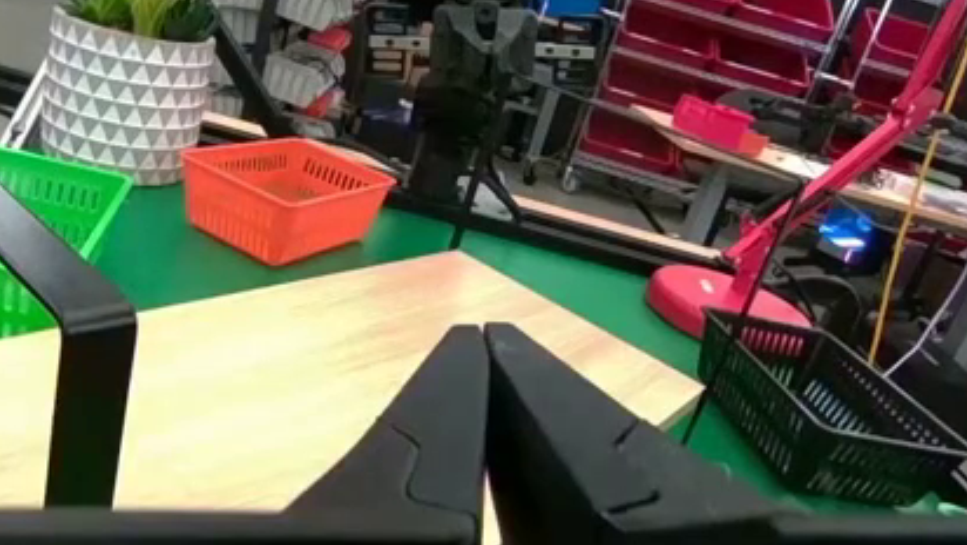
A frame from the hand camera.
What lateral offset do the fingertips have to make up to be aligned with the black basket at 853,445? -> 240 millimeters to the right.
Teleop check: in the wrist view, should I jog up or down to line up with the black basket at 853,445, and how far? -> 210 millimeters down.
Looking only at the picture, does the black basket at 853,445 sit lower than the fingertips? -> Yes.
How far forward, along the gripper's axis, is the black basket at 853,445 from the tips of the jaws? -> Approx. 257 millimeters.
